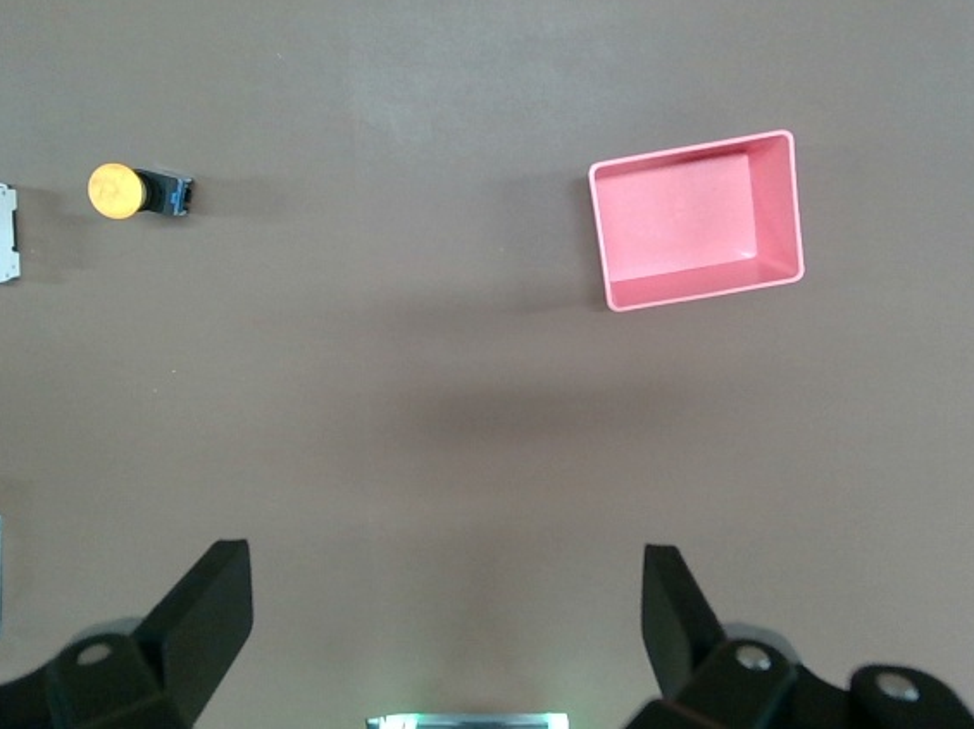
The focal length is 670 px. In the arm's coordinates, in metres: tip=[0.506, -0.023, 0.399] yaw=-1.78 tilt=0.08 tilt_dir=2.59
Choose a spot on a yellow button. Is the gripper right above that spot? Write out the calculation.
Yellow button: at (116, 186)
Where the gripper would land: (492, 298)
Offset right in the picture ≈ -0.264 m
Offset up in the picture ≈ 0.094 m
Picture right, in the arm's axes = (cos(yaw), sin(yaw)) = (cos(-1.78), sin(-1.78)) = (-0.208, -0.978)
Picture up, in the arm's axes = (-sin(yaw), cos(yaw)) = (0.978, -0.208)
Move = offset right × picture right + offset up × picture up = -0.264 × (-0.208, -0.978) + 0.094 × (0.978, -0.208) = (0.147, 0.239) m
Goal = tip + move = (0.506, -0.023) + (0.147, 0.239) = (0.653, 0.216) m
Distance to move = √(0.147² + 0.239²) = 0.281 m
Lined up (within 0.02 m)? 0.281 ≥ 0.02, so no
